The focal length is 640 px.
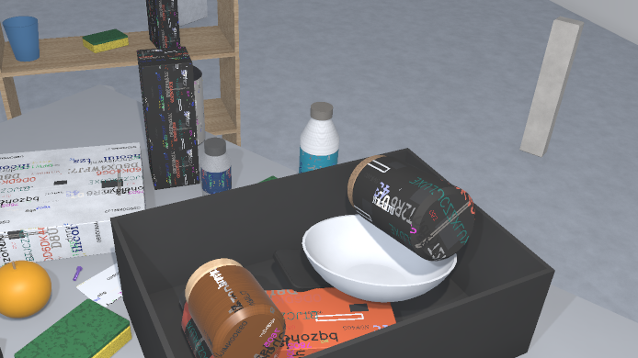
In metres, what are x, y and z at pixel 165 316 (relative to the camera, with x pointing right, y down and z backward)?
(-0.174, 0.155, -0.720)

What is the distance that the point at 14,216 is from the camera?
0.78 meters

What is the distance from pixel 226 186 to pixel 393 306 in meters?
0.30

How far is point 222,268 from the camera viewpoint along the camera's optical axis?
0.62 meters

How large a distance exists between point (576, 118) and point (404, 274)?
2236 millimetres

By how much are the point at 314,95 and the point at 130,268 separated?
2.21 metres

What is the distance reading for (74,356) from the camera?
24.98 inches

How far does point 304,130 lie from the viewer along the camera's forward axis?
0.87m

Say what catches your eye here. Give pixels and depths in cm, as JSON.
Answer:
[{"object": "sponge", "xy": [73, 348], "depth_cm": 64.3}, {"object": "bottle", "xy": [215, 167], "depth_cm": 88.0}]

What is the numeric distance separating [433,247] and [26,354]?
424 mm

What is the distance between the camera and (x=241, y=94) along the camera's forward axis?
275.3 centimetres

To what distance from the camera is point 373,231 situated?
787 millimetres

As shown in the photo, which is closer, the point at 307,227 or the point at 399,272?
the point at 399,272

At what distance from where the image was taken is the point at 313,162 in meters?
0.87

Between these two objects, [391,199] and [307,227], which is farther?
[307,227]

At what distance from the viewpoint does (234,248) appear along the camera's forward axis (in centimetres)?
77.4

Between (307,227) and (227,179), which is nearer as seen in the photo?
(307,227)

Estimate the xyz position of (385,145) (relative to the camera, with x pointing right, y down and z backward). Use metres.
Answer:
(0.253, -0.127, -2.447)
